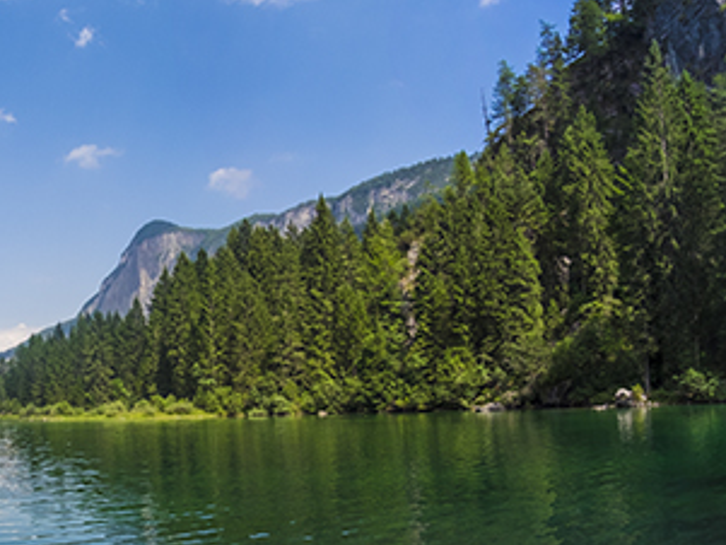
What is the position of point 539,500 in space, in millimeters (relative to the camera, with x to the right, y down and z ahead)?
(4305, 6412, 32219)

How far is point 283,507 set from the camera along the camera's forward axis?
103 feet

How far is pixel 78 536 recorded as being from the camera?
2589 centimetres

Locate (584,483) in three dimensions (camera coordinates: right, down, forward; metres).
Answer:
(6.12, 6.63, 36.34)

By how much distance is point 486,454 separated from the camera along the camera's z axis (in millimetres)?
50196

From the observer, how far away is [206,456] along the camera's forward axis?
54.9 m

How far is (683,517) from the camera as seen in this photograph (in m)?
28.0

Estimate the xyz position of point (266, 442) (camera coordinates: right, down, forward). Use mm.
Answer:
(-6467, 10625, 67036)

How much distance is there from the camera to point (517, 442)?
57937 mm

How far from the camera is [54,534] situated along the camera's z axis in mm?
26313

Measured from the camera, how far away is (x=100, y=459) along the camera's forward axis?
55.4 m

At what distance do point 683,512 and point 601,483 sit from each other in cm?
729

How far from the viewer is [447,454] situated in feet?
167
